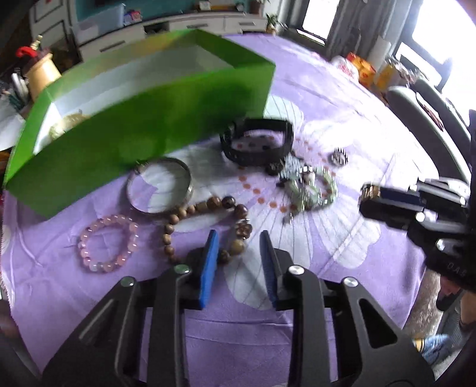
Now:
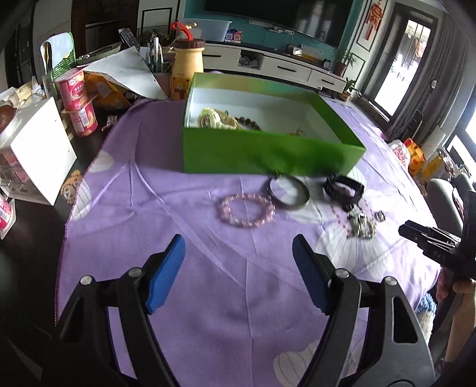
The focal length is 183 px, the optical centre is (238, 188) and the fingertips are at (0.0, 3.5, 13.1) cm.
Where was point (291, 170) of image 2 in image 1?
[164, 147]
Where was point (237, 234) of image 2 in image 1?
[105, 284]
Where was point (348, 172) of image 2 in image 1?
[265, 109]
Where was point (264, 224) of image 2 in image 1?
[127, 260]
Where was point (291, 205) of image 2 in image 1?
[164, 208]
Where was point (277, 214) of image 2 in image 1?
[144, 234]
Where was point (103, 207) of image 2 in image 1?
out of view
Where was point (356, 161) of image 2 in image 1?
[269, 87]
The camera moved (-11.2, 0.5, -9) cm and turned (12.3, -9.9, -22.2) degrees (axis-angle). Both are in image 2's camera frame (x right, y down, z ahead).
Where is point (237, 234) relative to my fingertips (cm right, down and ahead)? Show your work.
Same point in image 1: (105, 284)
Lens distortion: too large to triangulate
Depth ≈ 19.5 cm
Right of the camera = (x − centre x) × depth / focal length = (237 − 238) × 19.5 / 183 = -0.1 cm
Down from the camera = (y − centre y) × depth / focal length = (234 − 188) × 19.5 / 183 = 4.9 cm
Offset = (right, down, depth) − fingertips = (-0.1, 4.9, 19.5) − (0.0, 3.5, 13.1) = (-0.1, 1.4, 6.4) cm
If I closed now, would that point be between the fingertips? no
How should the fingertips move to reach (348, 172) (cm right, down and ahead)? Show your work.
Same point in image 1: (265, 109)
Lens distortion: too large to triangulate
Depth ≈ 28.0 cm
Right of the camera ≈ 19.5 cm
Down from the camera ≈ -2.8 cm
Offset = (right, down, depth) − fingertips = (19.5, -2.8, 28.0) − (0.0, 3.5, 13.1) = (19.5, -6.3, 14.9) cm
If I closed now, would that point be between the fingertips? no
